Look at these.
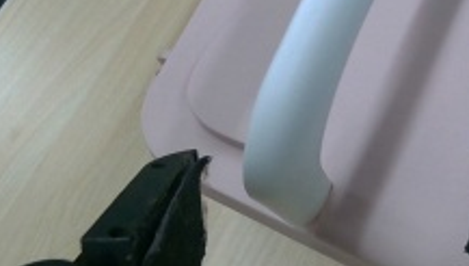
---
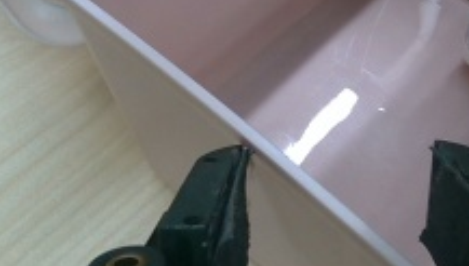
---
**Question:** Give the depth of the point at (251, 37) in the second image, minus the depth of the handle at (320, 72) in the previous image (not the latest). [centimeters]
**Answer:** 15

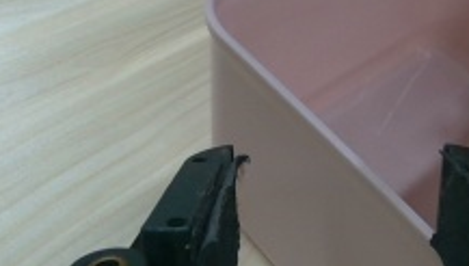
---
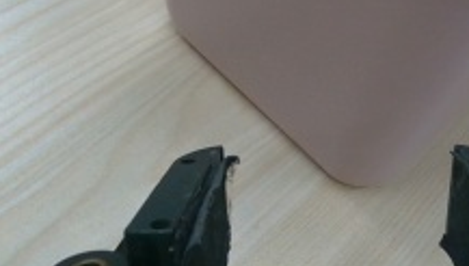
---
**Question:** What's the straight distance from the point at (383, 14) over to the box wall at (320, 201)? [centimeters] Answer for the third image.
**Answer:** 16

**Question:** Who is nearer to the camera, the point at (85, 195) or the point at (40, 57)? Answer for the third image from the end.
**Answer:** point at (85, 195)

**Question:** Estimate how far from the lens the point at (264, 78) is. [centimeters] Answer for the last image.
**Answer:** 20

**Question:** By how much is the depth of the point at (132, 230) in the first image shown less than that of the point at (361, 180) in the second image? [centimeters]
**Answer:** 15

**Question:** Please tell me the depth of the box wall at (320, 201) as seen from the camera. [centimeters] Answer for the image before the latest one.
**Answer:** 16

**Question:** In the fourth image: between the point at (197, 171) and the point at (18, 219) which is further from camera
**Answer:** point at (18, 219)

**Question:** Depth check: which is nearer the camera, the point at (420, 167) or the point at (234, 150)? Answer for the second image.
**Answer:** point at (234, 150)

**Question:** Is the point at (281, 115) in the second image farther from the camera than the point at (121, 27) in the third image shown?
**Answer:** No.

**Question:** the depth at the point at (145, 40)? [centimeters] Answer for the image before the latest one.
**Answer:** 32

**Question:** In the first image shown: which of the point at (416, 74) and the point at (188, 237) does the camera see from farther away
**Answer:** point at (416, 74)

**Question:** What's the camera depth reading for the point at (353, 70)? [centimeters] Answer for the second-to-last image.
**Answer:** 30

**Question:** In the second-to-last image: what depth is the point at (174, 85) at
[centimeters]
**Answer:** 30

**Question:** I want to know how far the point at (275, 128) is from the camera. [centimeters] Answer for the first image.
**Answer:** 10

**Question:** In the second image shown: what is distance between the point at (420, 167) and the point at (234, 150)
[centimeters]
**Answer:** 16

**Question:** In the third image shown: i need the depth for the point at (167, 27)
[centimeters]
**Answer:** 33

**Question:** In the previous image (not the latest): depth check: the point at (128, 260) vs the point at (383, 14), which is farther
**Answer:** point at (383, 14)

